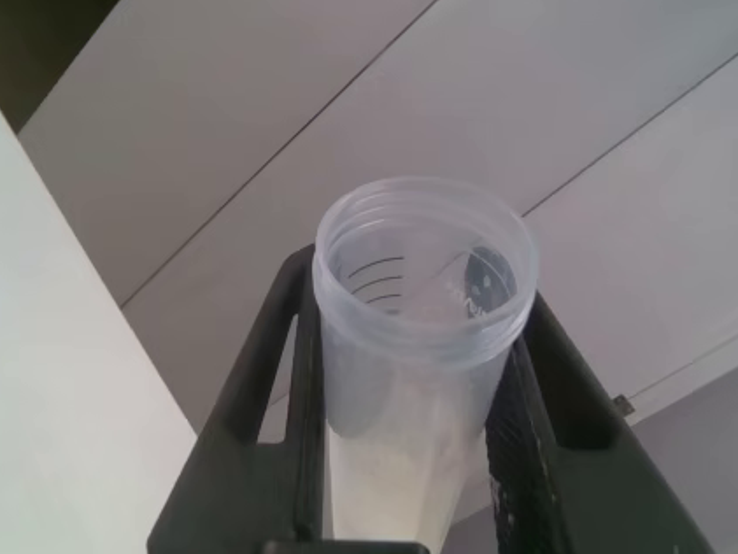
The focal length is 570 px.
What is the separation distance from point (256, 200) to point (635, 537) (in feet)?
3.744

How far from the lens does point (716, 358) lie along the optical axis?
67.3 cm

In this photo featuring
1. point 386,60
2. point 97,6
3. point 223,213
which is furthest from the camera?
point 97,6

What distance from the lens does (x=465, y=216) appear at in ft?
0.381

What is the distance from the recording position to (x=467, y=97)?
1.014m

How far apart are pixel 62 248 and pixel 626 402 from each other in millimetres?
644

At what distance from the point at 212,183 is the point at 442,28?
53.6 centimetres

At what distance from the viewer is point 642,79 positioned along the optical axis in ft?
3.059

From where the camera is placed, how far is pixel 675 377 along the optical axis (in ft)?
2.257

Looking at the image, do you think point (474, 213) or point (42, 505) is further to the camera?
point (42, 505)

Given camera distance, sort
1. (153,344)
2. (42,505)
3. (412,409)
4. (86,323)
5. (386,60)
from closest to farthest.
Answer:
1. (412,409)
2. (42,505)
3. (86,323)
4. (386,60)
5. (153,344)

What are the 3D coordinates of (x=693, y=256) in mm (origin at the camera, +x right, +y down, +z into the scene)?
(429, -26, 762)

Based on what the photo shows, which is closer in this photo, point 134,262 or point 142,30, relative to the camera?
point 142,30

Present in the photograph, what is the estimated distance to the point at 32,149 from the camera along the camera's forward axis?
1.182m

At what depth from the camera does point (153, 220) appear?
3.985 feet

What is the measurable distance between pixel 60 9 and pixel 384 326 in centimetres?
268.6

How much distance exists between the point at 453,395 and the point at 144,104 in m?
1.190

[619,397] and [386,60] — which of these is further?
[386,60]

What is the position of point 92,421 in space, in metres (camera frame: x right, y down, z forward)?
(-0.157, 0.082, 0.315)

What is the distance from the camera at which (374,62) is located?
1046mm

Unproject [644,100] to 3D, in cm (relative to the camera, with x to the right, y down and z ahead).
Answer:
(44.3, -28.3, 93.3)

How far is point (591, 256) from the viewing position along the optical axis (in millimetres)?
865
